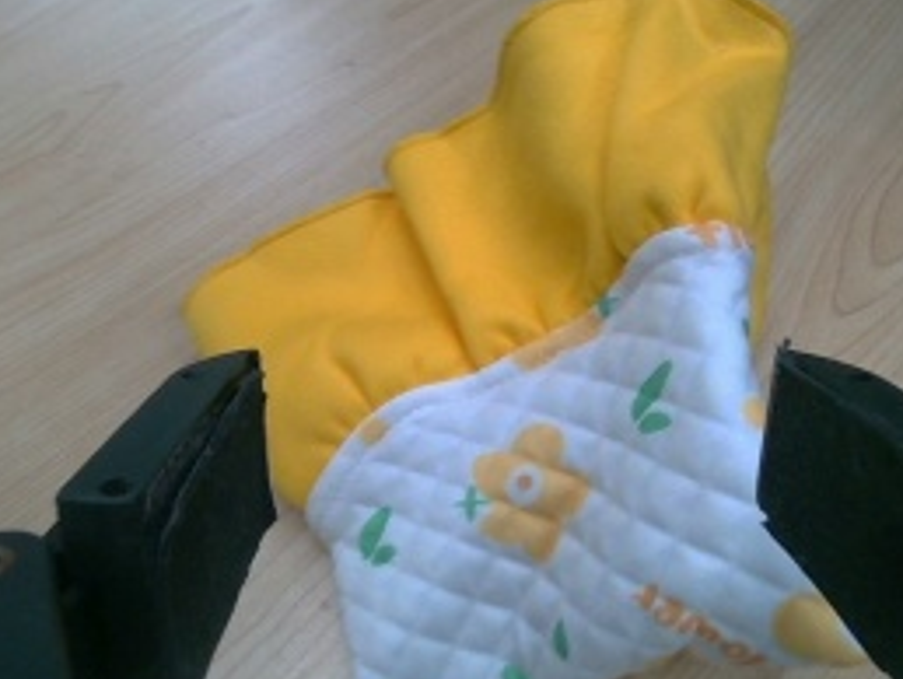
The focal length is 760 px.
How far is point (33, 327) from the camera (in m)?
0.244
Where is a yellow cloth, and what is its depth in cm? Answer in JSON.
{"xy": [435, 271], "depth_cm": 20.3}
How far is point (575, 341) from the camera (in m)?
0.182
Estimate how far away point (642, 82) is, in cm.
19.1
